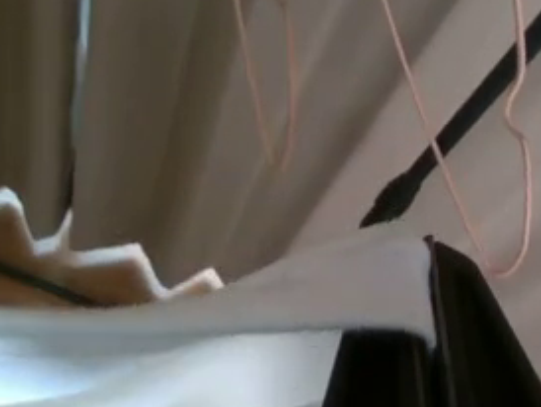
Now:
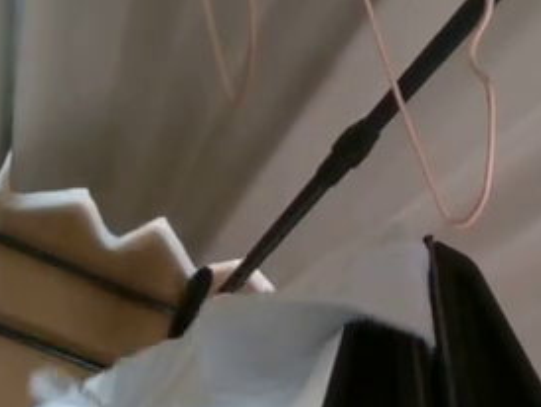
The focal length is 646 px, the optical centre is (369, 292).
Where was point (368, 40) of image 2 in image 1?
[404, 99]
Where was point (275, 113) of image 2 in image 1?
[317, 169]
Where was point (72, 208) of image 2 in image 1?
[126, 263]
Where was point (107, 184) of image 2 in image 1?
[159, 239]
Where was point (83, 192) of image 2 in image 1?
[137, 248]
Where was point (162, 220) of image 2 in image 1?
[211, 271]
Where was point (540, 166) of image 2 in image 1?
out of view
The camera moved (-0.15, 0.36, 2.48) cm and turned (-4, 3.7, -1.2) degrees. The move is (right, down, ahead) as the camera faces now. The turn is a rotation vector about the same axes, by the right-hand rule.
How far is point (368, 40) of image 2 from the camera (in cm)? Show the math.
Match in image 1: (404, 99)
Lens distortion: small
With the camera's turn undone = (404, 99) rotated by (4, -3.7, 1.2) degrees = (367, 49)
Shift in y = 49 - 40 = 9 px, too small to triangulate
Estimated depth ≈ 76.2 cm
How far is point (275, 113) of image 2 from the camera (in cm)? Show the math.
Match in image 1: (317, 169)
Lens distortion: small
With the camera's turn undone = (317, 169) rotated by (4, -3.7, 1.2) degrees = (277, 119)
Shift in y = 119 - 113 = 6 px, too small to triangulate
Estimated depth ≈ 94.1 cm
